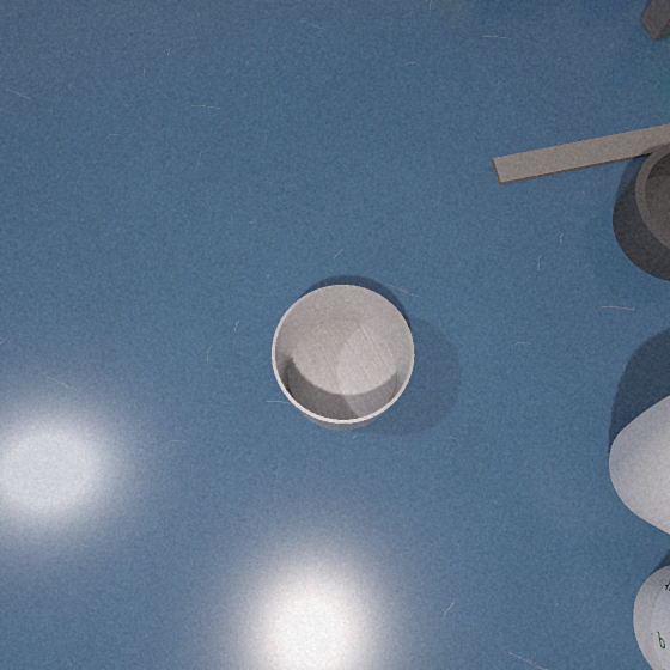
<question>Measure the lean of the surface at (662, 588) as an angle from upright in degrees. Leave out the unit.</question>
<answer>1</answer>
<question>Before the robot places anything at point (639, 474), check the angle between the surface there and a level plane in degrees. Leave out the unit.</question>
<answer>81</answer>
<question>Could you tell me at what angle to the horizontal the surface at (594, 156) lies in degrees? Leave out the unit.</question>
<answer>1</answer>
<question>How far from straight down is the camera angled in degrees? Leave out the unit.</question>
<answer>16</answer>
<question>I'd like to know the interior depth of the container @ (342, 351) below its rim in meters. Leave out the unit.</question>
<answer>0.044</answer>
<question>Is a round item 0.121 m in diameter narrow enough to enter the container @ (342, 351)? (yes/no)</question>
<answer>no</answer>
